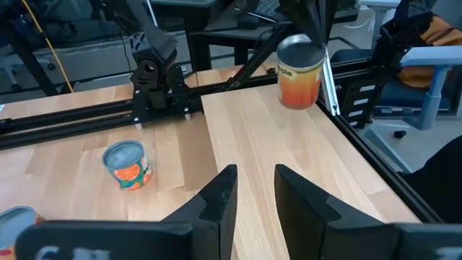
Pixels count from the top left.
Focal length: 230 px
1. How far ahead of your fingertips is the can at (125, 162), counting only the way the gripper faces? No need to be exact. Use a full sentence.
Along the tool axis, the can at (125, 162) sits beyond the tool tip by 23 centimetres.
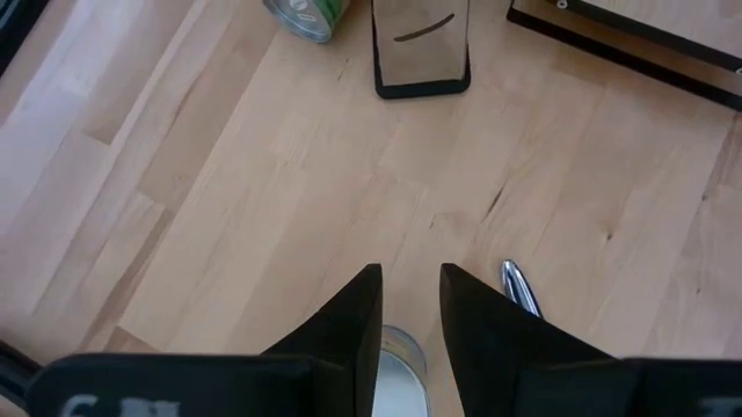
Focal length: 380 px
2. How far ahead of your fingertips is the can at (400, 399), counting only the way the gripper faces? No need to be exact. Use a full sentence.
Along the tool axis, the can at (400, 399) sits beyond the tool tip by 7 centimetres.
